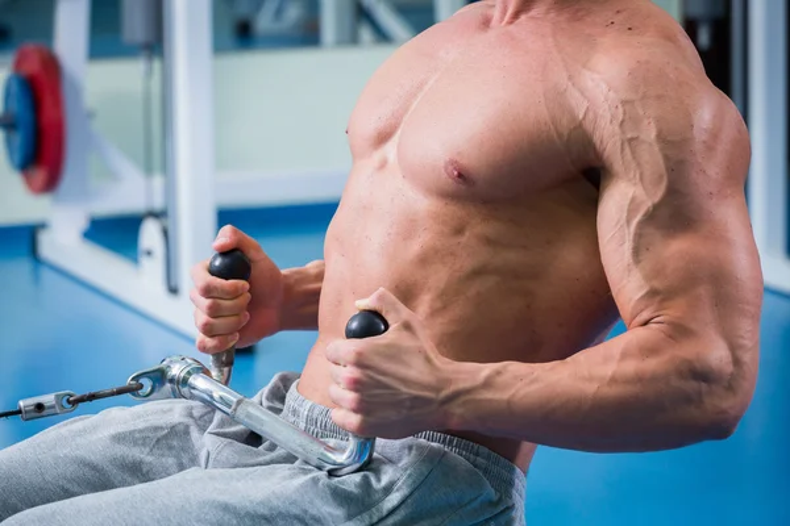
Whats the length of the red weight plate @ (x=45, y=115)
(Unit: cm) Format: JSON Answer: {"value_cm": 34.0}
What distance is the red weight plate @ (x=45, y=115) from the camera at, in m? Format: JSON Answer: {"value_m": 4.224}
